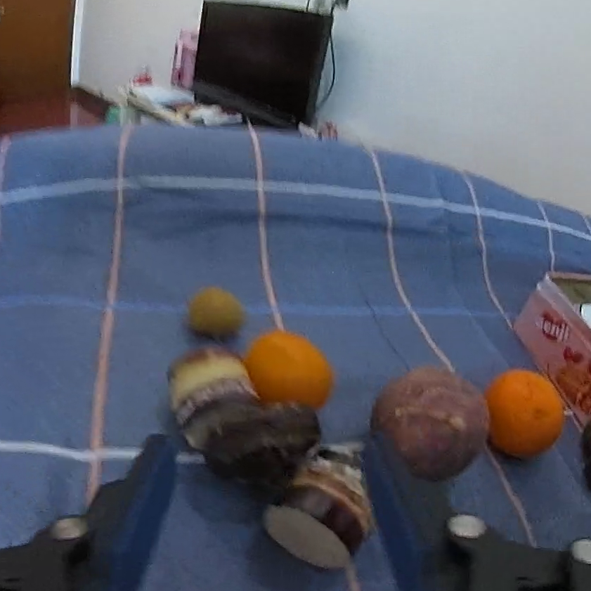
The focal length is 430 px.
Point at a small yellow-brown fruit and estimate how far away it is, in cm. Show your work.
Pixel: (213, 309)
Edge pixels: (188, 307), (244, 317)
Span in pixels = √((244 - 188)² + (317 - 307)²) = 57 px
True span ≈ 2.7 cm
Distance from the camera = focal length · true span / span in pixels = 430 · 2.7 / 57 = 20.4 cm
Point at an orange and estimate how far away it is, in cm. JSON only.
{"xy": [525, 405], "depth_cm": 17.5}
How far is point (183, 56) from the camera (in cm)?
181.9
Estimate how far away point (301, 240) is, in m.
0.27
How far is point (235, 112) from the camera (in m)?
1.61
